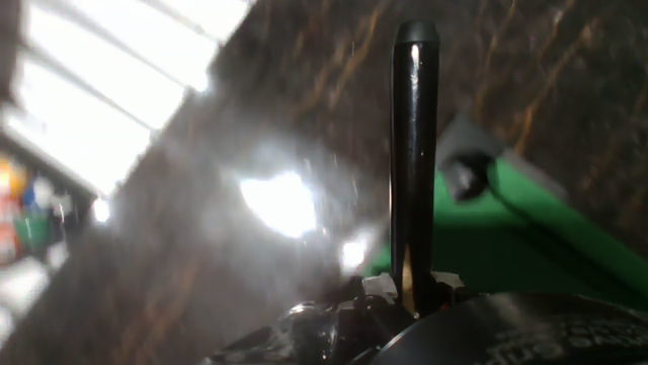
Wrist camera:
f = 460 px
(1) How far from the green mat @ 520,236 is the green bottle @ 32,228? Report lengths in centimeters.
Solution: Approximately 34.8 centimetres.
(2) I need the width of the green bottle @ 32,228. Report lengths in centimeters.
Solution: Approximately 2.5 centimetres.
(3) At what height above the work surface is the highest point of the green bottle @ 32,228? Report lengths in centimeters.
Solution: Approximately 1.9 centimetres.
